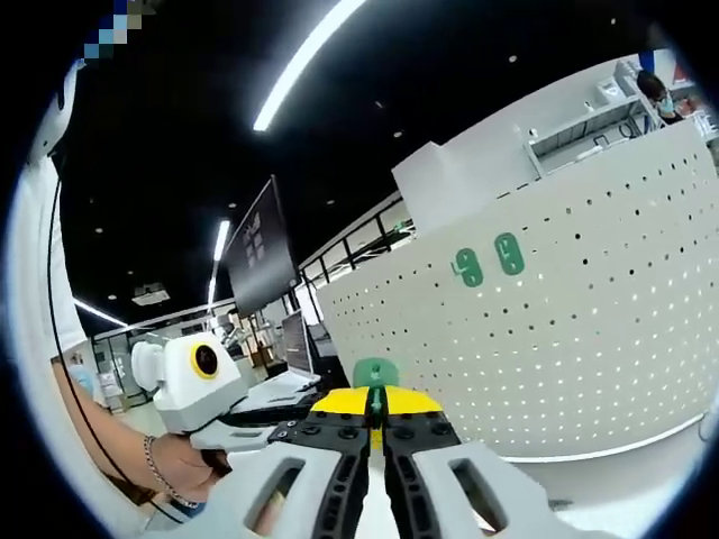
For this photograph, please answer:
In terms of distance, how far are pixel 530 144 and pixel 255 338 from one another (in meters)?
5.006

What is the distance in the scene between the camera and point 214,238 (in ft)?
10.418

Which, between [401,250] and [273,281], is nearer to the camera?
[401,250]

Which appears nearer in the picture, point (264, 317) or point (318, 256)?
point (264, 317)

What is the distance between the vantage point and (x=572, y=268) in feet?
0.567

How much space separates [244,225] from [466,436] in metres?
0.954

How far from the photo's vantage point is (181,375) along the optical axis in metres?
0.109

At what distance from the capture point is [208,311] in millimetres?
4834

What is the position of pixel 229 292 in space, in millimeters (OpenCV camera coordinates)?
(-3477, 394, 5039)

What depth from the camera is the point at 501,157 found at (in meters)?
2.143

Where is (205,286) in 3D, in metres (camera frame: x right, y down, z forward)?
(-3.906, 0.246, 4.546)

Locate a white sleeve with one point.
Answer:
(45, 213)

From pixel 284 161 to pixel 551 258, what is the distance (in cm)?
282.5

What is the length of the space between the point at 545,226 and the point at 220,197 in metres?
3.179

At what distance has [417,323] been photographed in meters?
0.327

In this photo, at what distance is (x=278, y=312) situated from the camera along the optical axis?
14.490ft

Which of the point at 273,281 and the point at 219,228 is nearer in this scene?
the point at 273,281

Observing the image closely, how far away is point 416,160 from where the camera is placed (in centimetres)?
278.0
